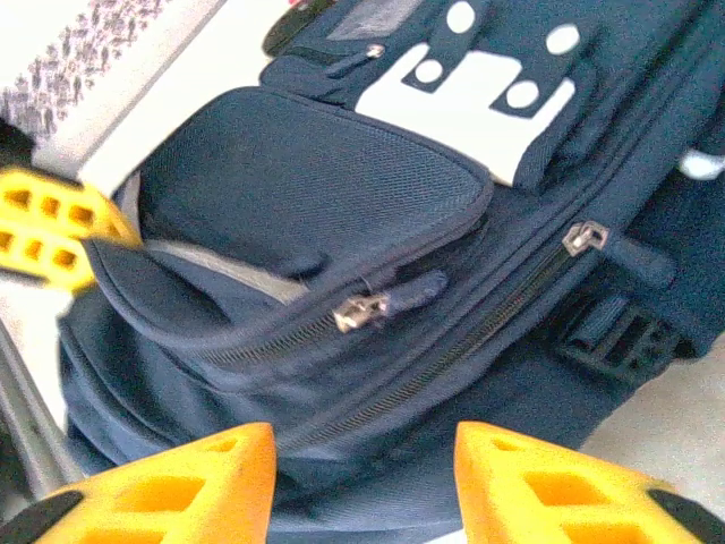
Question: If you measured from the camera, would the surface at 182,487 or the surface at 273,177 be closer?
Answer: the surface at 182,487

Question: Which is the more faraway one, the surface at 80,47 or the surface at 534,345?
Answer: the surface at 80,47

Question: Which sits further from the lens, the surface at 578,469 or the surface at 682,298?
Answer: the surface at 682,298

Question: How far back from the lens is the surface at 15,266?
Answer: 19.0 centimetres

Question: Give me the direct distance from the surface at 578,469 to the surface at 682,298.
Answer: 13.0 centimetres

